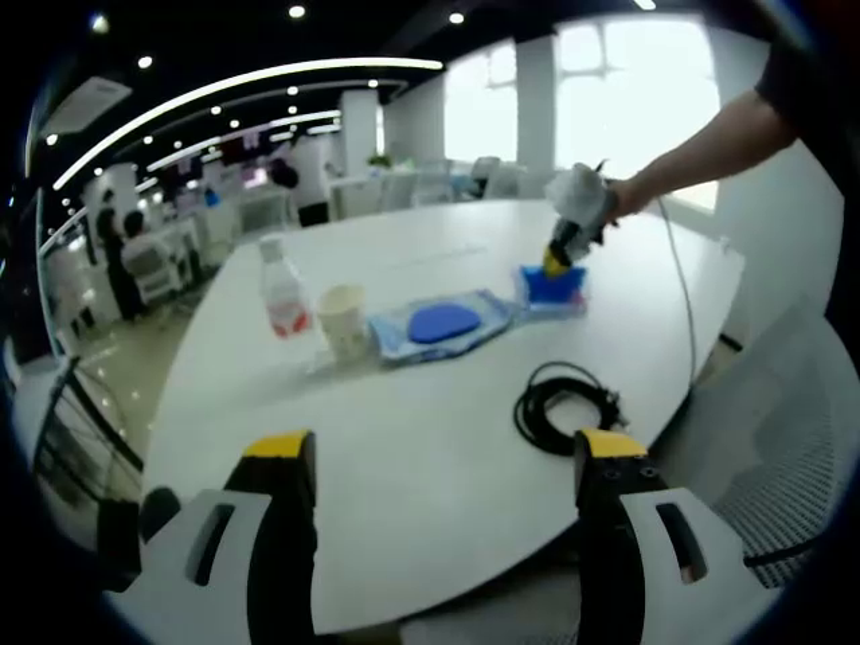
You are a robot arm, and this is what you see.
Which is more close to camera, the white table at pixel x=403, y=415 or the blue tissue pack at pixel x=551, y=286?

white table

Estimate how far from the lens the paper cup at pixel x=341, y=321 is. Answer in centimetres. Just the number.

32.0

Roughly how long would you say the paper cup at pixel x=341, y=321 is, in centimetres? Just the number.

10.0

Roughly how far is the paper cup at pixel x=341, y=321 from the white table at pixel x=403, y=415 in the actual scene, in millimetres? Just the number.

129

